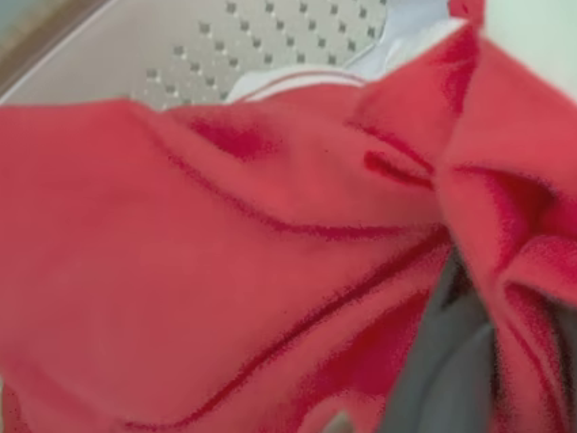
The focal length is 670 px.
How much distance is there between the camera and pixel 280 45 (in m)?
0.30

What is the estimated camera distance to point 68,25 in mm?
240

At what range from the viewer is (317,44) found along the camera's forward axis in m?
0.31

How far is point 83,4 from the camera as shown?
0.24m

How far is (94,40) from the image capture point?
25.1 cm

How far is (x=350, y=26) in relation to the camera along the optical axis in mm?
312

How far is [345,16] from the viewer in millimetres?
306

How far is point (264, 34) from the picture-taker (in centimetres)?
29.5
